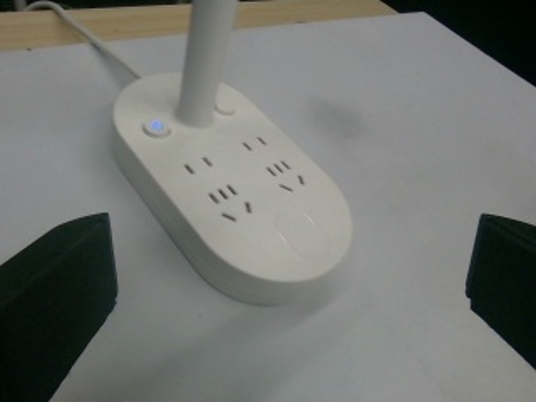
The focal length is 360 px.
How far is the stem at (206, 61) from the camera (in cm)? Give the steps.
Physical size ≈ 2.0 cm
Opposite edges: (187, 58), (223, 65)
Size in the image = √((223 − 187)² + (65 − 58)²) = 37 px
Distance from the camera = focal length × physical size ÷ size in the image = 360 × 2.0 ÷ 37 = 19.5 cm
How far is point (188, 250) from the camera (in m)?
0.19
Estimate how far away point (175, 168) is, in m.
0.20
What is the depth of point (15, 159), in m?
0.21
